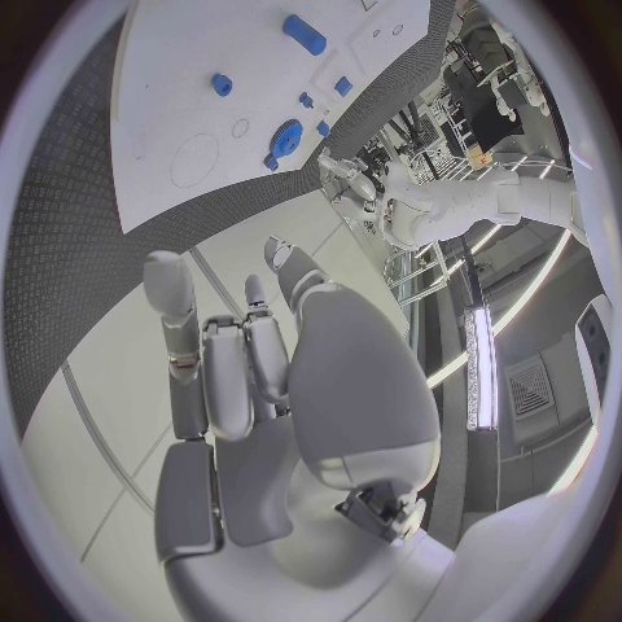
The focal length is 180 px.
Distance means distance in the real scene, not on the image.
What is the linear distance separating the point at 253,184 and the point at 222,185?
0.09 m

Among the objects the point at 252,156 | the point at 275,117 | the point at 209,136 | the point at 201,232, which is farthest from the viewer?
the point at 201,232

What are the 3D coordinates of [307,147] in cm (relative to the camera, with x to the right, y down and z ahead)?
(0.5, -29.2, 32.2)

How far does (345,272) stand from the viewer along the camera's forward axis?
1389 millimetres

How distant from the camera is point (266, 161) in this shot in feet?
0.85

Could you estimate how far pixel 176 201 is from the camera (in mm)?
176

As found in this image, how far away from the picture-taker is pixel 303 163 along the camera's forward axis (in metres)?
0.39

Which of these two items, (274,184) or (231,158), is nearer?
(231,158)

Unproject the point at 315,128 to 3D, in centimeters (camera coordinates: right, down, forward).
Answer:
(2.0, -29.3, 27.7)

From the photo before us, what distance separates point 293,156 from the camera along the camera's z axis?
0.32 meters

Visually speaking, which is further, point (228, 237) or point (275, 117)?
point (228, 237)

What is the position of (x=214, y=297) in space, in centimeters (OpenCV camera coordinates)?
(-54.3, -6.8, 96.1)

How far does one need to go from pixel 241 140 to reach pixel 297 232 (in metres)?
1.14

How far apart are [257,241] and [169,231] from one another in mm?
988

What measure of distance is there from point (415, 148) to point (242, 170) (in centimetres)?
78.8

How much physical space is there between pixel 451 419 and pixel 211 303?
274.6cm

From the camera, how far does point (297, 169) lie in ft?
1.28

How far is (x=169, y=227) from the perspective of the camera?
200 millimetres

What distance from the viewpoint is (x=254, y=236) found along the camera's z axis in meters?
1.14

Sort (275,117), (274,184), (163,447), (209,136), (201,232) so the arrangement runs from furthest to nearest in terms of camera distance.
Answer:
(163,447) → (274,184) → (201,232) → (275,117) → (209,136)

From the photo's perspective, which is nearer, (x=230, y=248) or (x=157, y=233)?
(x=157, y=233)

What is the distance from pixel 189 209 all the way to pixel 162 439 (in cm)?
122.2

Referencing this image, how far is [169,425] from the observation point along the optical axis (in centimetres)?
82.8
